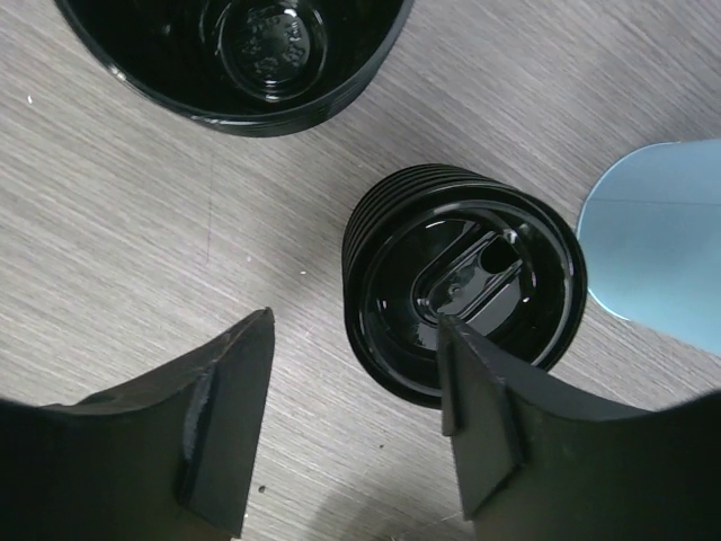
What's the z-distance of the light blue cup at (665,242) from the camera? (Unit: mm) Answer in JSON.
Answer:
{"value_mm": 195}
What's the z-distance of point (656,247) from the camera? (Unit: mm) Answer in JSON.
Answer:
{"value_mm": 200}
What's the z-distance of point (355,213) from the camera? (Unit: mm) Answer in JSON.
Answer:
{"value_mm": 226}
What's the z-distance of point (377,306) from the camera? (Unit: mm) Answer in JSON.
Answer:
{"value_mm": 173}
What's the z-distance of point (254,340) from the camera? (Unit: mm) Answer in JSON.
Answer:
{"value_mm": 120}
